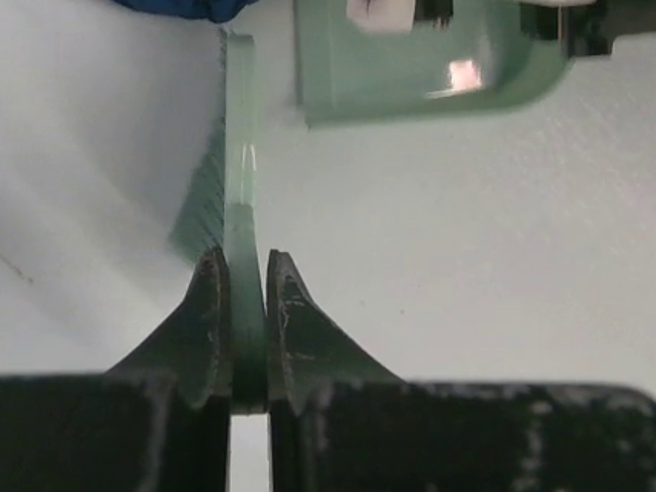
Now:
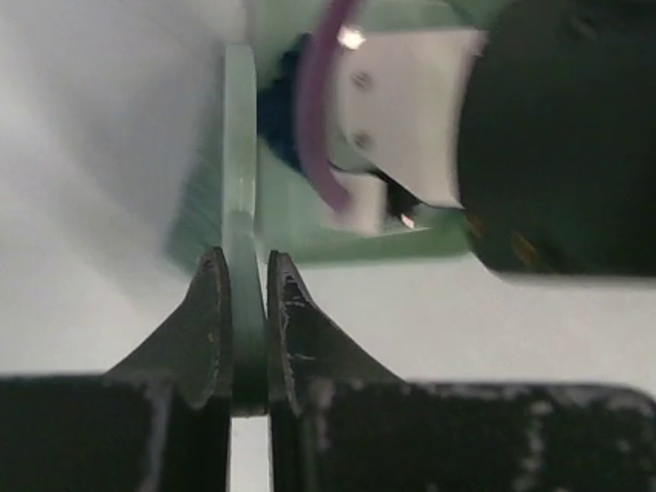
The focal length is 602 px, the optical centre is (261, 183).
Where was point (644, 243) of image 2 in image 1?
moved
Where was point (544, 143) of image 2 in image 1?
moved
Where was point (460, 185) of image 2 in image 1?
moved
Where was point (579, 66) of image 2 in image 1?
out of view
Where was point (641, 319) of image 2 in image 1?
out of view
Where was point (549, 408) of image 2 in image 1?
on the gripper
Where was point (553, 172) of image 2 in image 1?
out of view
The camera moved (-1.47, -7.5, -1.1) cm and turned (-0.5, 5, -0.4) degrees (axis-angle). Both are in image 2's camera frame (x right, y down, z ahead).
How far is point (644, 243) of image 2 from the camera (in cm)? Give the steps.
In image 1: it moved, so can't triangulate
Estimated depth ≈ 8.3 cm
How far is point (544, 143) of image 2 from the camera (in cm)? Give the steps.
In image 1: it moved, so can't triangulate
Estimated depth ≈ 9.2 cm
